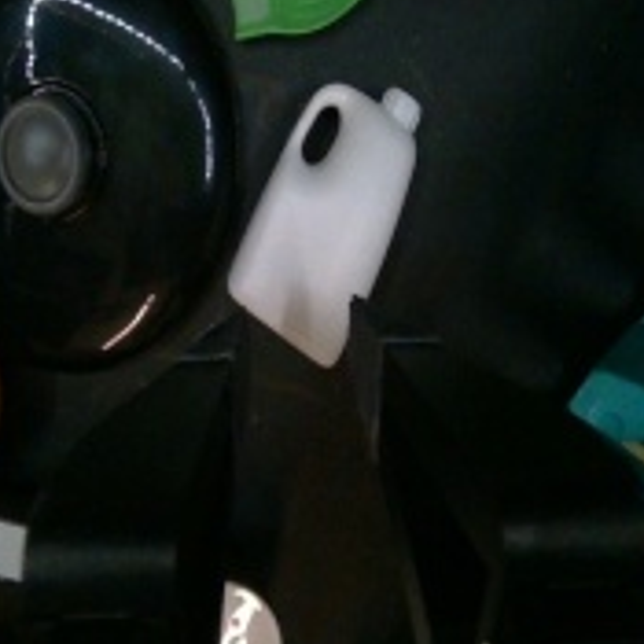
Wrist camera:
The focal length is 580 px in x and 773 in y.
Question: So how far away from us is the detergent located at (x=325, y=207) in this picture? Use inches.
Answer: 7.0

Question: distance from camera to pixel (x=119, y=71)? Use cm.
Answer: 17.2

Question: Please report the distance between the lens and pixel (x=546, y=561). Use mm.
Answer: 76

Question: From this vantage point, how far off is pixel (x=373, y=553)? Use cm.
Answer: 22.4

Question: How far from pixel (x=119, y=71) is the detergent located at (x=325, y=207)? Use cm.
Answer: 7.2

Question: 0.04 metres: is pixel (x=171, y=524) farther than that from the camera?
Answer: Yes.

